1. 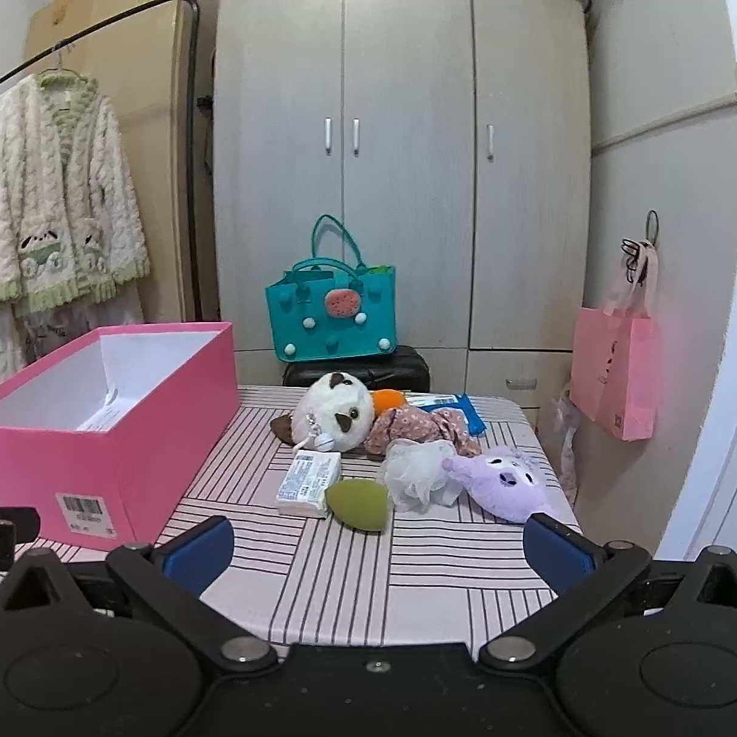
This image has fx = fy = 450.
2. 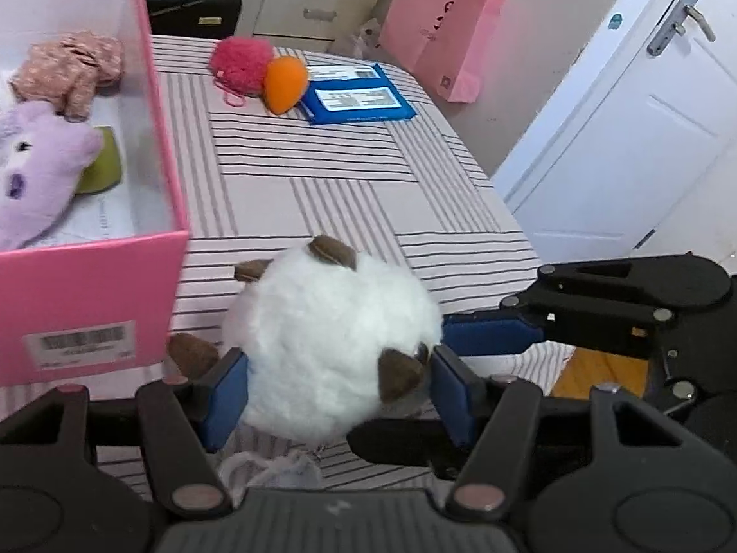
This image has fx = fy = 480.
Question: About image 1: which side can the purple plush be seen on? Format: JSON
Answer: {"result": "right"}

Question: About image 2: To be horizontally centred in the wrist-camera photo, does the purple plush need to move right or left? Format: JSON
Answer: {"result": "right"}

